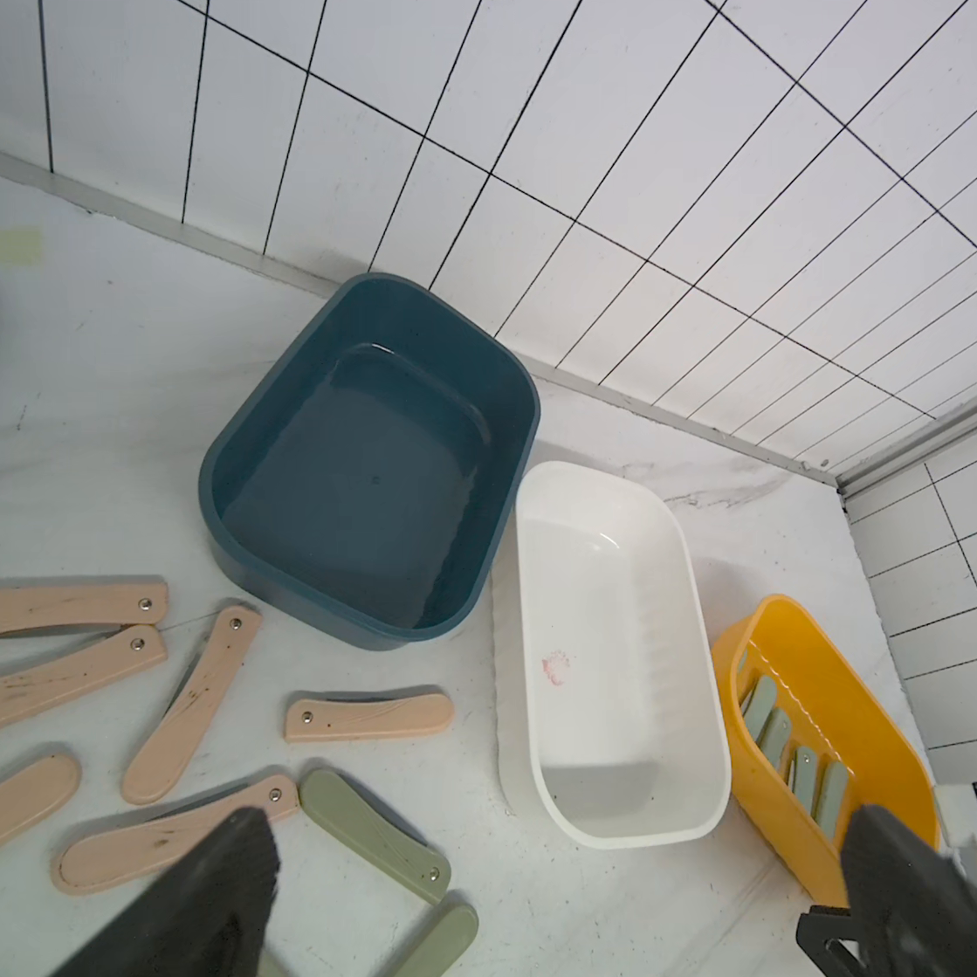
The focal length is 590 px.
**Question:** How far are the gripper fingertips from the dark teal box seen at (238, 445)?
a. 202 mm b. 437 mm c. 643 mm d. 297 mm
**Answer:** d

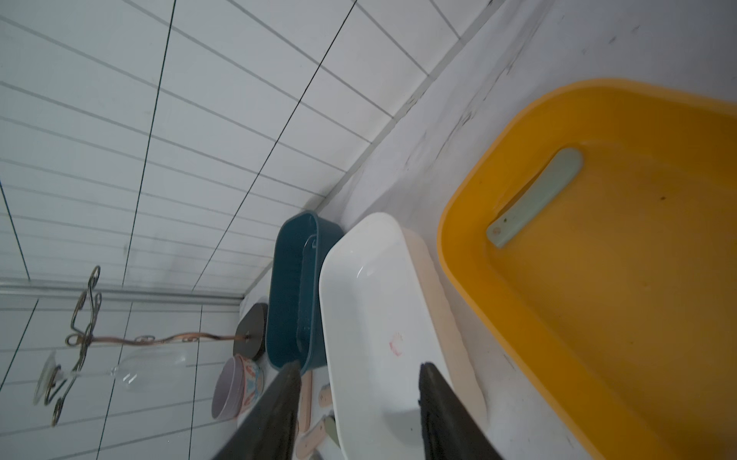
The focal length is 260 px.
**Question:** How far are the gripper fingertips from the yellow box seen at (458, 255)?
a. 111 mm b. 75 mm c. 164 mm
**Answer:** c

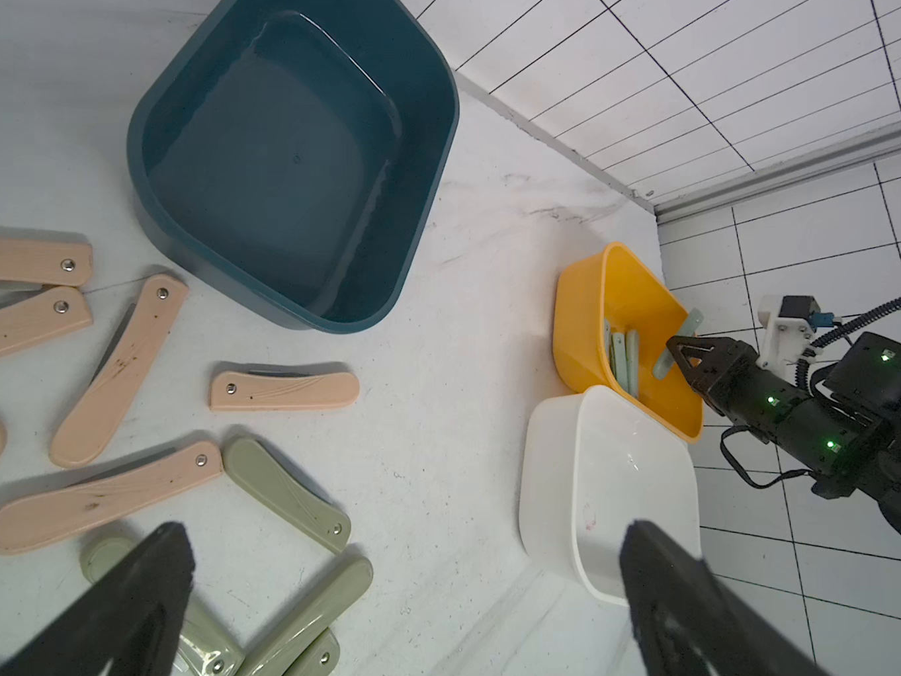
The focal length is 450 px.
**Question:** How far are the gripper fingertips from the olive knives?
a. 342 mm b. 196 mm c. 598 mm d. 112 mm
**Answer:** b

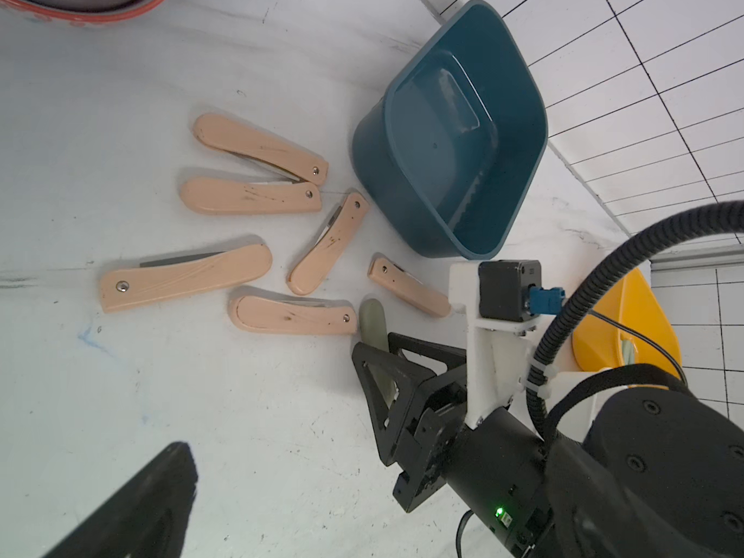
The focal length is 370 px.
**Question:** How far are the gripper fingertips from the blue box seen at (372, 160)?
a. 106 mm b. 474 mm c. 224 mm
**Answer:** c

